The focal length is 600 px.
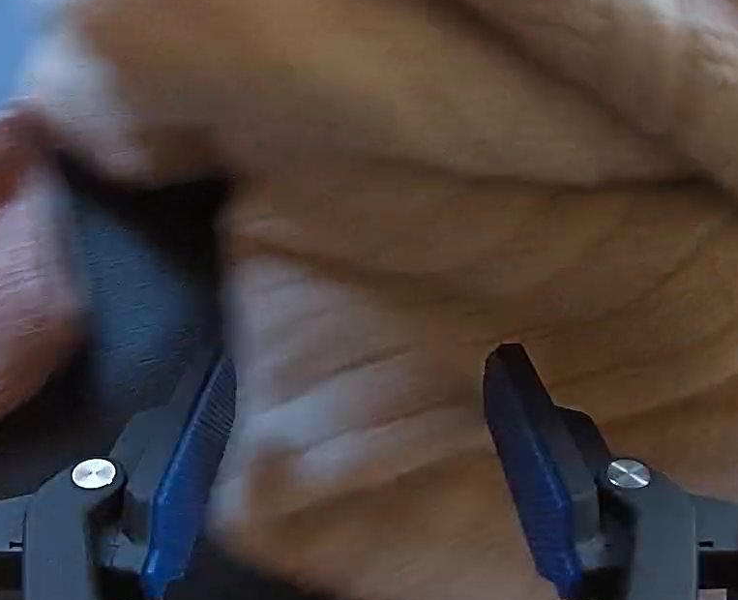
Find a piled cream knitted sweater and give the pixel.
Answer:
(510, 101)

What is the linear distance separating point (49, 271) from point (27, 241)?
1.9cm

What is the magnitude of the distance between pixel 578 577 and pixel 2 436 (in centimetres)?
17.1

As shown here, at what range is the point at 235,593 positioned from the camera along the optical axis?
0.464ft

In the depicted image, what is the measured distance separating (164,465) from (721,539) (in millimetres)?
76

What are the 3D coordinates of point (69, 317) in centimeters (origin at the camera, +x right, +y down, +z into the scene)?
(-9.6, 0.9, 17.6)

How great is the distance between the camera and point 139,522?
0.069 m

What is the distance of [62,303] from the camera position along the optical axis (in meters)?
0.177

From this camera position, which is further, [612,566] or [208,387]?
[208,387]

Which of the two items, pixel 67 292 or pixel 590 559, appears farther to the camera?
pixel 67 292

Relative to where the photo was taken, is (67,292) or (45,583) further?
(67,292)

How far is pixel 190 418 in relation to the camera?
0.089 meters

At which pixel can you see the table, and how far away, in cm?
(133, 297), 18.7 cm

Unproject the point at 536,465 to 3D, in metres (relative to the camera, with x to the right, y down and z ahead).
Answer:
(0.024, 0.025, 0.082)

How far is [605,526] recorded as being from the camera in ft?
0.236

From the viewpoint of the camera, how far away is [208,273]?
0.189 metres

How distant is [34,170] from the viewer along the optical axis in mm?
204

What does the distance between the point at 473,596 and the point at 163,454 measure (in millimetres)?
96

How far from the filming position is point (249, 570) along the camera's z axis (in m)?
0.145
